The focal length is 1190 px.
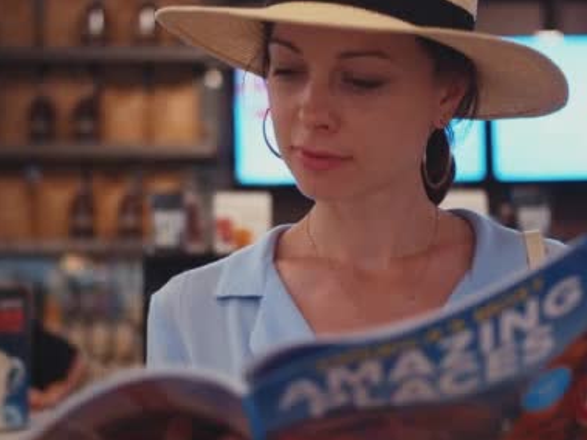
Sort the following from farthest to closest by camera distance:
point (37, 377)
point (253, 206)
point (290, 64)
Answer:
point (37, 377)
point (253, 206)
point (290, 64)

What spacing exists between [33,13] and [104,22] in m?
0.36

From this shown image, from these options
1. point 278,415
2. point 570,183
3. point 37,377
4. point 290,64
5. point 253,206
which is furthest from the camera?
point 570,183

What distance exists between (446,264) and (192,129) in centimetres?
426

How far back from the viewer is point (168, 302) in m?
1.40

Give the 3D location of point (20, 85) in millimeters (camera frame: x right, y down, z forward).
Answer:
(-1299, -638, 5727)

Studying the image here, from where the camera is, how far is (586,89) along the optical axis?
197 inches

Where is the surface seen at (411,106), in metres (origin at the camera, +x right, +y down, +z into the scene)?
(0.13, -0.13, 1.32)

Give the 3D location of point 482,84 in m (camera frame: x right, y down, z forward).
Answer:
(0.24, -0.17, 1.51)

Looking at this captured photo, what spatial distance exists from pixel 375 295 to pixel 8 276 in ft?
14.4

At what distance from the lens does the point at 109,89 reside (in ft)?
18.8

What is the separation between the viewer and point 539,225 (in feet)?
11.2

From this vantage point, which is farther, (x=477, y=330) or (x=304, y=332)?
(x=304, y=332)

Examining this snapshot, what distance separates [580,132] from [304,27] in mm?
3925

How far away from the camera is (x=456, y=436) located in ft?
2.52

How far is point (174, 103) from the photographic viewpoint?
5672 mm

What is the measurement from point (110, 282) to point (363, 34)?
4388 millimetres

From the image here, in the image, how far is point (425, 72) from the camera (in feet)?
4.43

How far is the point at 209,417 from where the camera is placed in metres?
0.81

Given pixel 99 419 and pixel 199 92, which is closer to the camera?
pixel 99 419

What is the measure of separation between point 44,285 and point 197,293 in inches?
165

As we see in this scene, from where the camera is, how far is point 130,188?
18.4ft

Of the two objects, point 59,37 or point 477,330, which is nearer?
point 477,330
